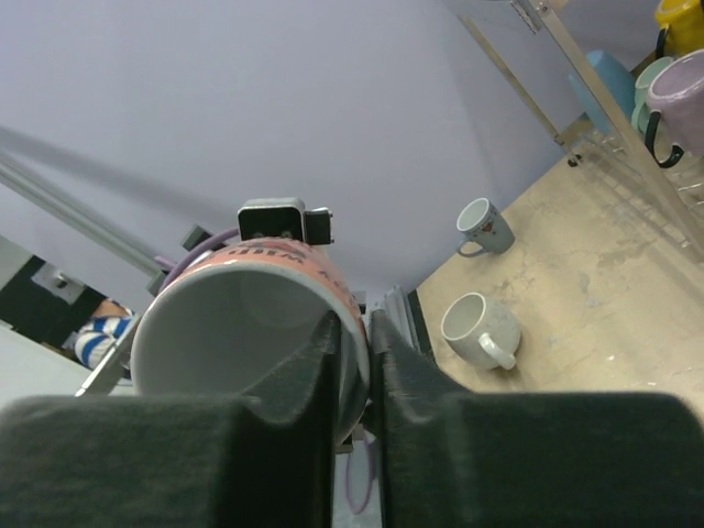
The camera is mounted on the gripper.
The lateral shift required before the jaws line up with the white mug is 6.3 in to the right.
